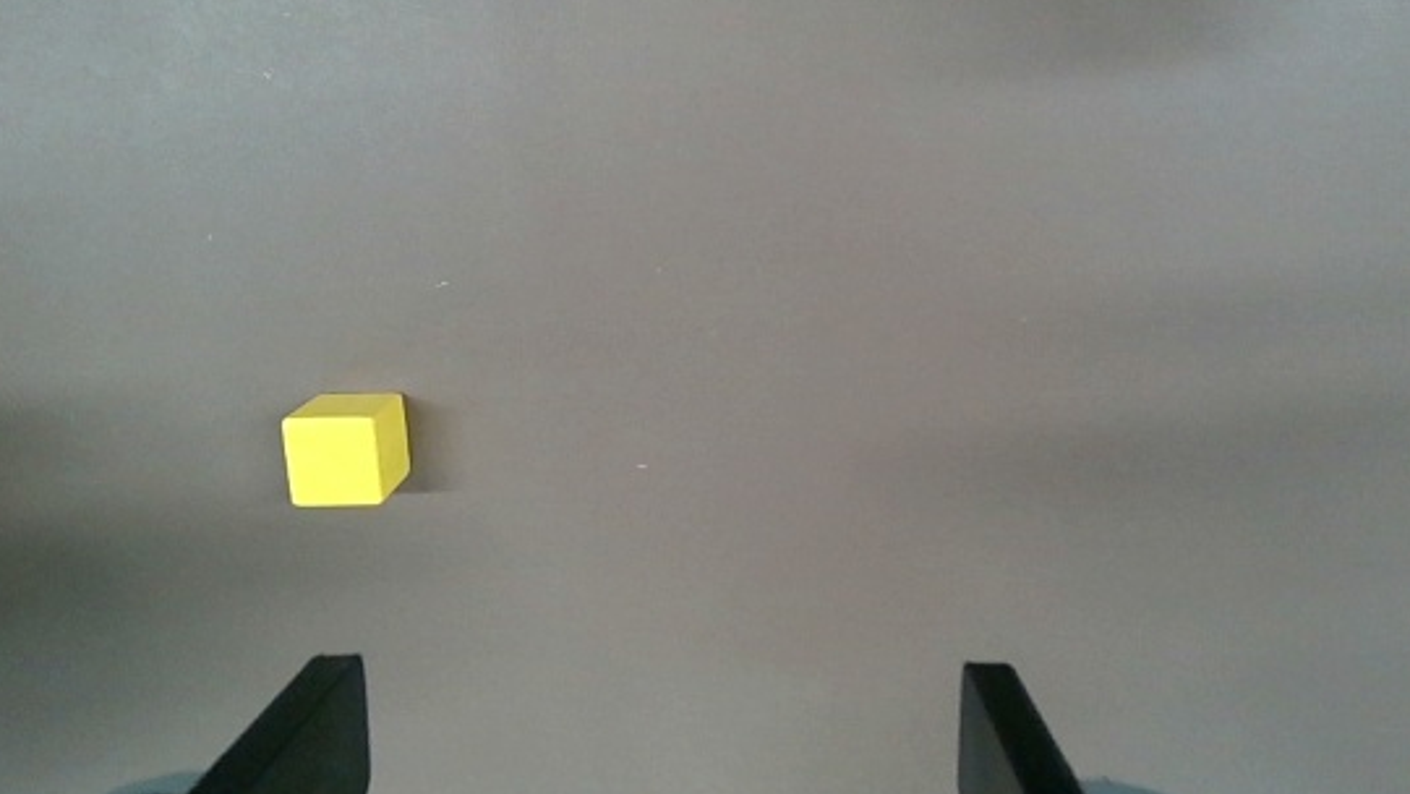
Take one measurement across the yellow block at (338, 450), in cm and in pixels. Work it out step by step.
Physical size ≈ 6.7 cm
Edges: (283, 450), (411, 450)
Apparent size = 411 − 283 = 128 px
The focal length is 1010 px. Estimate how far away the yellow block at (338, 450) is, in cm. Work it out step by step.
Depth = focal length × physical size / apparent size = 1010 × 6.7 / 128 = 52.9 cm
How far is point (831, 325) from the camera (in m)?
0.56
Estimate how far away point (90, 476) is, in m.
0.58
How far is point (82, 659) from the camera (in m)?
0.61
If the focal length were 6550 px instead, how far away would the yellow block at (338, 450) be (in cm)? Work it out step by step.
Depth = focal length × physical size / apparent size = 6550 × 6.7 / 128 = 342.9 cm
